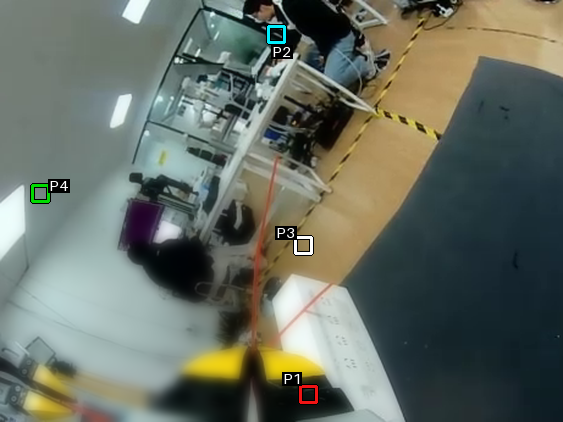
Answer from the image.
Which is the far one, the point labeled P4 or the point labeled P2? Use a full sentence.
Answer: In this photo, of the point labeled P4 and the point labeled P2, the more distant one is the point labeled P2.
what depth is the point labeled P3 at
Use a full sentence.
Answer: The camera is separated from the point labeled P3 by 2.05 meters.
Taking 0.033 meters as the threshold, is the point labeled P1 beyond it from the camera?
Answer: yes
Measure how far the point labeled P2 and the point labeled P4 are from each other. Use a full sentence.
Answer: Measured in 3D, the distance from the point labeled P2 to the point labeled P4 is 5.26 meters.
